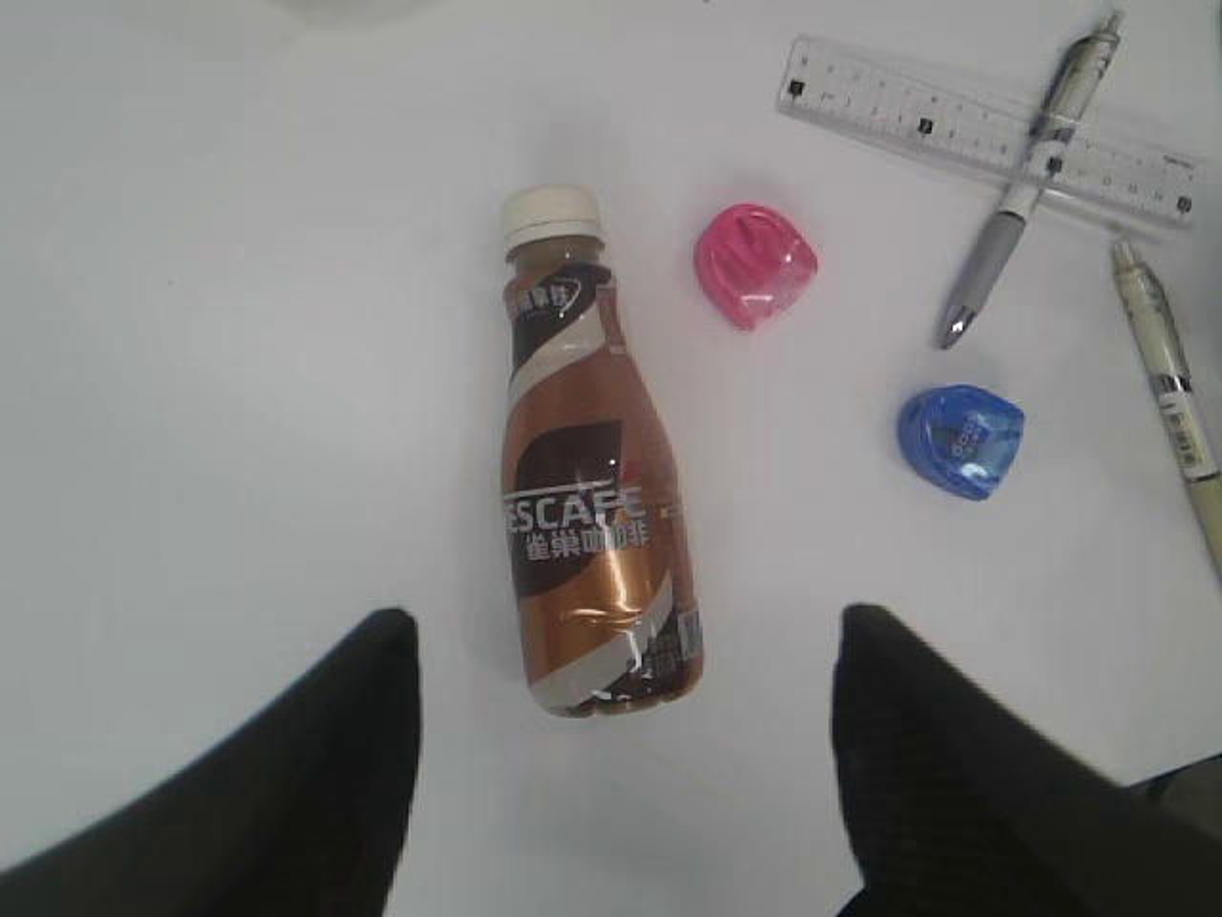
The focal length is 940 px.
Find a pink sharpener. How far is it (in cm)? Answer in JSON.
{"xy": [757, 262], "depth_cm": 33.3}
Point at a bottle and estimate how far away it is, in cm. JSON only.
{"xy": [596, 533], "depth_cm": 27.7}
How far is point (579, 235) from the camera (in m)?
0.30
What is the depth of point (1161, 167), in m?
0.35
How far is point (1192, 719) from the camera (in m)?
0.36
